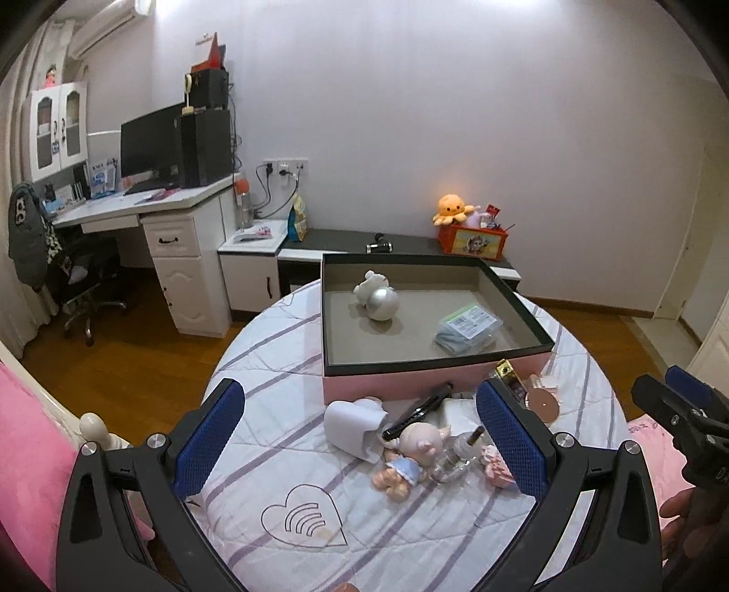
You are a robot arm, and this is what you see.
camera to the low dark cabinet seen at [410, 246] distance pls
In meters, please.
1.39 meters
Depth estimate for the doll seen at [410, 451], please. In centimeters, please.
21 centimeters
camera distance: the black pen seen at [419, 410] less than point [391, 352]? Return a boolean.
true
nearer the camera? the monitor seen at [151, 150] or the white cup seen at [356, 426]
the white cup
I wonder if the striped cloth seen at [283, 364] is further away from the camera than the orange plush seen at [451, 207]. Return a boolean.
false
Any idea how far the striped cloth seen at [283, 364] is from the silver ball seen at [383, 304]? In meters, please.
0.15 meters
